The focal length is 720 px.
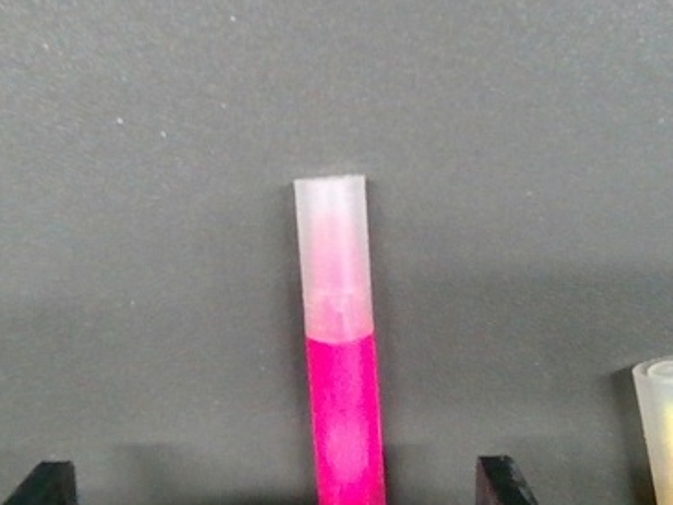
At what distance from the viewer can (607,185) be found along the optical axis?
6.35 inches

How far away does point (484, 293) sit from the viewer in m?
0.16

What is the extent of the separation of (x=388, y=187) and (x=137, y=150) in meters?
0.06

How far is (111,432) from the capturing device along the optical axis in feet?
0.55

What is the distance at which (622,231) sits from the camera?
0.534 feet

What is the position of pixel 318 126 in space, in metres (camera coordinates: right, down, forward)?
(-0.004, -0.028, 0.158)

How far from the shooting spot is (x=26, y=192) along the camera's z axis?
6.22 inches

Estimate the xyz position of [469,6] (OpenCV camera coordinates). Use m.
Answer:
(0.029, -0.054, 0.155)

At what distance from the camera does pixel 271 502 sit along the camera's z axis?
0.17 m

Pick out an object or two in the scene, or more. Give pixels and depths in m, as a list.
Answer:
- pink marker (345, 434): 0.158 m

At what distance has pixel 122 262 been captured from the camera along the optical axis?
161 mm

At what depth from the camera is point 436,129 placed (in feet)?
0.52

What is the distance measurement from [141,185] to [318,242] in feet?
0.14

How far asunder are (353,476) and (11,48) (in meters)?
0.12

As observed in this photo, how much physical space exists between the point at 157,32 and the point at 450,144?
6.9 centimetres
